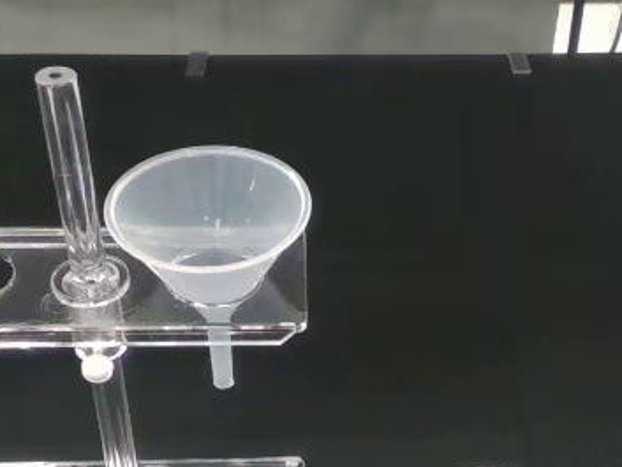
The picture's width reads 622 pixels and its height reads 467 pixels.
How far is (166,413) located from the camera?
67.9 cm

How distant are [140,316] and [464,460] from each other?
0.263m

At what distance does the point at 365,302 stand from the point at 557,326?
0.446 ft

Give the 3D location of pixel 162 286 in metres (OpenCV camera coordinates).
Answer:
(-0.067, 0.024, 0.487)

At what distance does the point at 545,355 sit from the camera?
72.4cm

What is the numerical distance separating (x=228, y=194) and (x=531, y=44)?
840 millimetres

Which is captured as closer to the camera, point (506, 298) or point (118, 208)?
point (118, 208)

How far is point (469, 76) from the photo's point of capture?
3.401ft

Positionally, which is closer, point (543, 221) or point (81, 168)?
point (81, 168)

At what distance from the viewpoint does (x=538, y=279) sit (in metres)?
0.790

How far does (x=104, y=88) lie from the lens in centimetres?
101.3

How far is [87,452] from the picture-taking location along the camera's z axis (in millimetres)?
651

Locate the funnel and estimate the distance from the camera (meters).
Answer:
[207,224], 0.510 meters

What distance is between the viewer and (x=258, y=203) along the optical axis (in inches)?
19.60

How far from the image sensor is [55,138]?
0.445m

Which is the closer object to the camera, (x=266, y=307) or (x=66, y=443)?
(x=266, y=307)

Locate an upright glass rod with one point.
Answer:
[80,191]

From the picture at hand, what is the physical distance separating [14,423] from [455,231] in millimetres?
361

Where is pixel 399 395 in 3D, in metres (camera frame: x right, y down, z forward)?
(0.057, 0.105, 0.691)
